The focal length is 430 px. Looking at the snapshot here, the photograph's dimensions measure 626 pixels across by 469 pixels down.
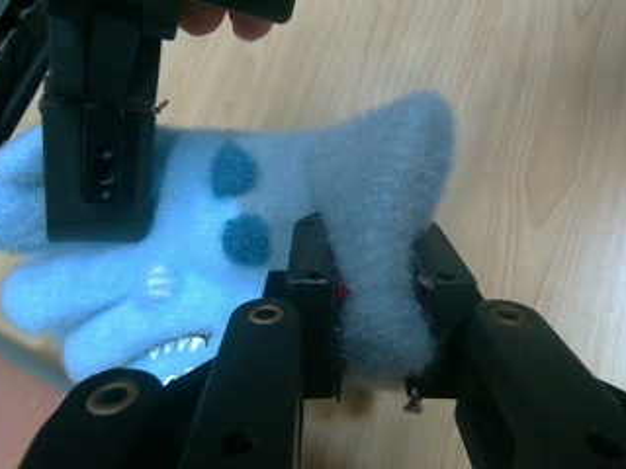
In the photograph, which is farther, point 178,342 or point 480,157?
point 480,157

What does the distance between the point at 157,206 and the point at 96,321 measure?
3.5cm

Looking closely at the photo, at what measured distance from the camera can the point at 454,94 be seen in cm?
25.3

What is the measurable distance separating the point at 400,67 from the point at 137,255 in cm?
22.4

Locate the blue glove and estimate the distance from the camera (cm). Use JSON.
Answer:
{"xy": [300, 192], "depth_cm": 10.0}

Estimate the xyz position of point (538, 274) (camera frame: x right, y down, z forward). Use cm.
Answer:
(10.9, 1.9, 20.1)

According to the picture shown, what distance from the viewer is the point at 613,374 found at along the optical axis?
0.18 m

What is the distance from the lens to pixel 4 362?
243 mm

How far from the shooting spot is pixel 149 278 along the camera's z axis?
11.0 centimetres

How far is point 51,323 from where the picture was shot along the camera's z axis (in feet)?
0.40

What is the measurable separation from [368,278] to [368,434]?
15.5 cm

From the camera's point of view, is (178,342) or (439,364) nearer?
(439,364)

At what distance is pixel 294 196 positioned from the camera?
100mm

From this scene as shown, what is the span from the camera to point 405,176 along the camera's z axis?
83 mm

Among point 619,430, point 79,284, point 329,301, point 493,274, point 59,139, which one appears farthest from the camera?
point 493,274

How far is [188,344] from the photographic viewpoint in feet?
0.35

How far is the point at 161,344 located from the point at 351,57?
0.810ft

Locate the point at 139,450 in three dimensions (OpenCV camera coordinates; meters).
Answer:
(-0.020, 0.025, 0.049)
